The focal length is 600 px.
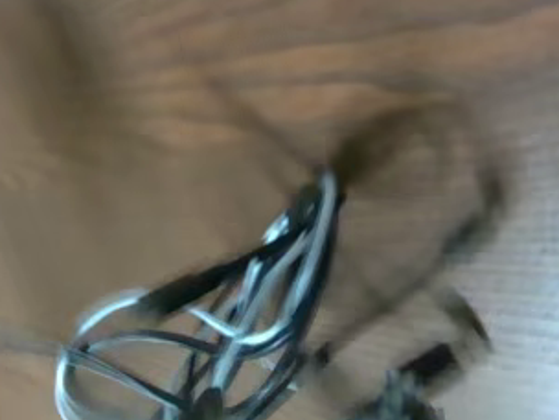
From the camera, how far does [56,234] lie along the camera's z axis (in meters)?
0.51

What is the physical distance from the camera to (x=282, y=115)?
0.857 feet

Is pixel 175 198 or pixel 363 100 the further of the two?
pixel 175 198

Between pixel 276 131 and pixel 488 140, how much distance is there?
0.334 ft

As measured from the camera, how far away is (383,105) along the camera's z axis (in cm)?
22.0

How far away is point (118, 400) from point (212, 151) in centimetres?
30.8

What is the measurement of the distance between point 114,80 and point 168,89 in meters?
0.06

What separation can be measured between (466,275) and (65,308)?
0.43 meters

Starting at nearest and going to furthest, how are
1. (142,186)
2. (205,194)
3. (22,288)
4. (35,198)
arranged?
(205,194), (142,186), (35,198), (22,288)

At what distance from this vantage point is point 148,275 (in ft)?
1.33

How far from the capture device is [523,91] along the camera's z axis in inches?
7.09

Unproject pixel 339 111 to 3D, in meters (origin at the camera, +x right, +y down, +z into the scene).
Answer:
(0.024, -0.039, 0.237)

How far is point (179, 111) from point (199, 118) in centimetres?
1.8

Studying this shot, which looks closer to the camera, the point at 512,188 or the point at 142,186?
the point at 512,188

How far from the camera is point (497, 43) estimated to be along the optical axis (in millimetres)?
182

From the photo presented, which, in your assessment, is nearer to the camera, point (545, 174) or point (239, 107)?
point (545, 174)

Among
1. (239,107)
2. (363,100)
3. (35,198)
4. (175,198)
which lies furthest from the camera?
(35,198)

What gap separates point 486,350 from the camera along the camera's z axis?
21.8 centimetres

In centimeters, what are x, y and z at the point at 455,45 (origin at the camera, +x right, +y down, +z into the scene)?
(5.7, -5.3, 19.2)

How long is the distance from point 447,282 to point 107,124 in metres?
0.25

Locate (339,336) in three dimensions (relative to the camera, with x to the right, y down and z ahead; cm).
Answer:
(2.8, 5.9, 27.7)

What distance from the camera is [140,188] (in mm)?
376

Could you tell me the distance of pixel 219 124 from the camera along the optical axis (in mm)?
297
